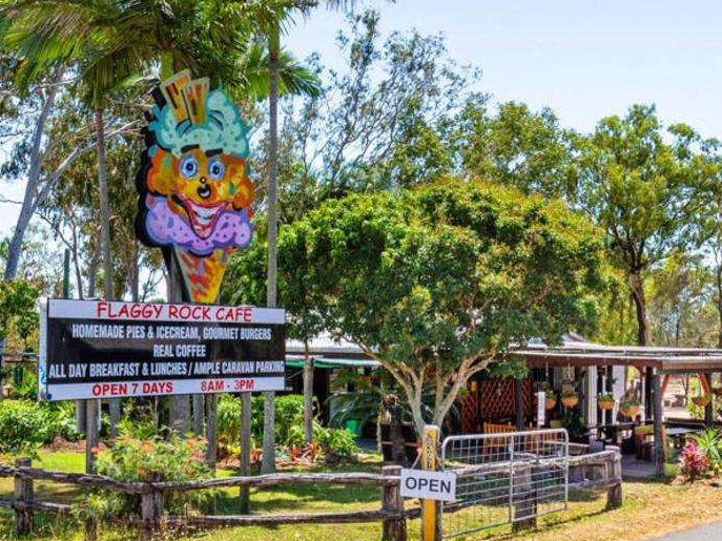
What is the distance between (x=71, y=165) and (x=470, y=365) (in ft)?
78.2

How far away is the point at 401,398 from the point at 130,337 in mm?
10270

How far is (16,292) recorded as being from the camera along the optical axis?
95.0 ft

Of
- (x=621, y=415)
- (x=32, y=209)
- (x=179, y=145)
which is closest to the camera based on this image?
(x=179, y=145)

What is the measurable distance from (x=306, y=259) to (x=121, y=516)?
25.2ft

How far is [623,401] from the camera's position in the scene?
1009 inches

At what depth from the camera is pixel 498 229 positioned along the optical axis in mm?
17650

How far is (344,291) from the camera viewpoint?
59.6 ft

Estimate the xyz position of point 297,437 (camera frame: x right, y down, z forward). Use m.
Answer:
(-1.32, 3.53, 21.19)

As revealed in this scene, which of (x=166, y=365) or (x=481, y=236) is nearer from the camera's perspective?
(x=166, y=365)

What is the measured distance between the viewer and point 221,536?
11831mm

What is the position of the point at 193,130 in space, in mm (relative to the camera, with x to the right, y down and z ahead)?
(-2663, -2234, 15915)

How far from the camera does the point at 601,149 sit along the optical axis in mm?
37750

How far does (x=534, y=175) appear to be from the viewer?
3535 cm

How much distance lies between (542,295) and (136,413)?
12001 millimetres

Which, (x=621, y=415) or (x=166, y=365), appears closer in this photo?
(x=166, y=365)

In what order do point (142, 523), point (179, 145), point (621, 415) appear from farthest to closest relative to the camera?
point (621, 415) > point (179, 145) > point (142, 523)

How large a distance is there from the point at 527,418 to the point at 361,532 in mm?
16278

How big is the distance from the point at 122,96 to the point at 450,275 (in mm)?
18942

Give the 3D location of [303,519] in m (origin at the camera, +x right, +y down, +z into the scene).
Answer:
(-0.67, 2.89, 11.68)

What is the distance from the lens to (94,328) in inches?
487

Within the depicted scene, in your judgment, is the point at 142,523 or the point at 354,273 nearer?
the point at 142,523

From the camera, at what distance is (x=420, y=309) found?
55.4 feet
